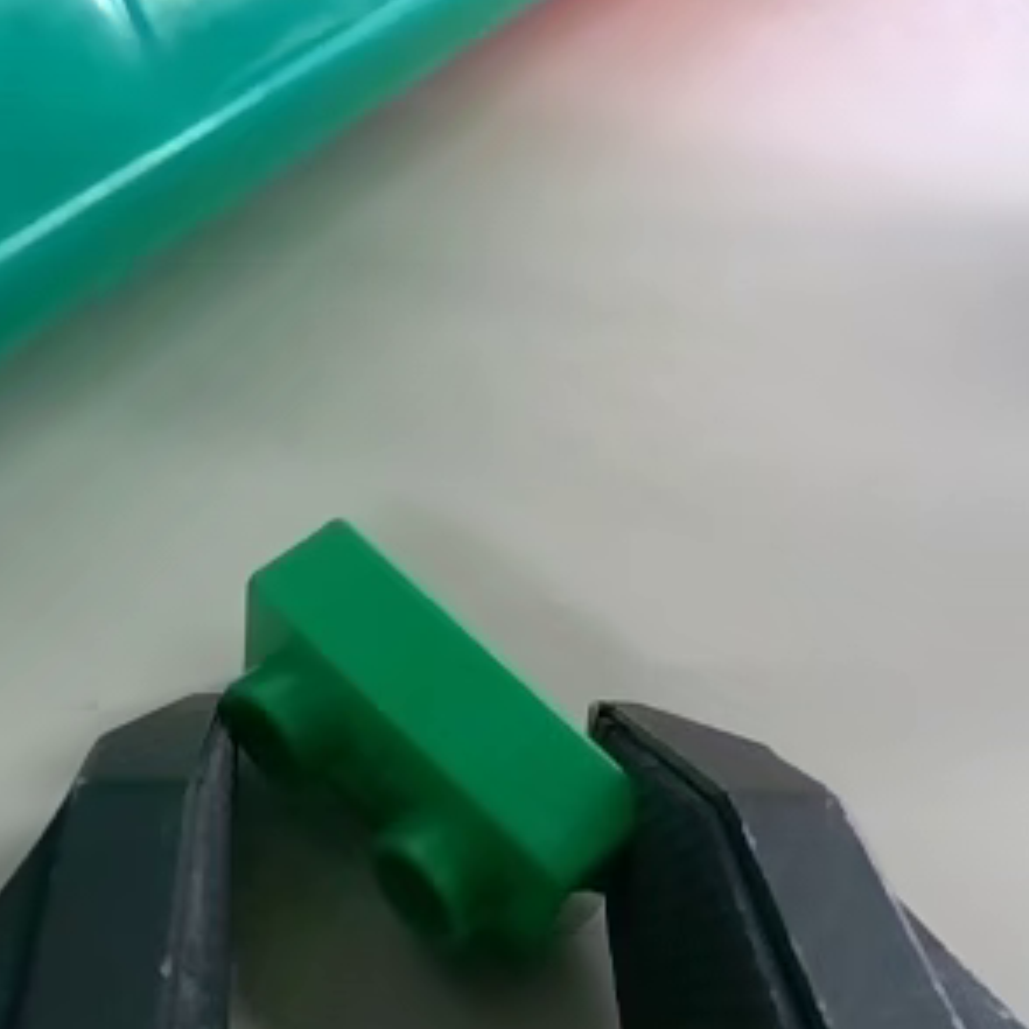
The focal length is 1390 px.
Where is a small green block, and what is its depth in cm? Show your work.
Location: (435, 740)
Endpoints: (246, 603), (569, 894)
Size in pixels = √((569 − 246)² + (894 − 603)²) = 435 px
True size ≈ 3.0 cm
Distance from the camera = focal length × true size ÷ size in pixels = 1390 × 3.0 ÷ 435 = 9.6 cm
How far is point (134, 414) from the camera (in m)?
0.124
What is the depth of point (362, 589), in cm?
9.4
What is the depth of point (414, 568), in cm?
11.9
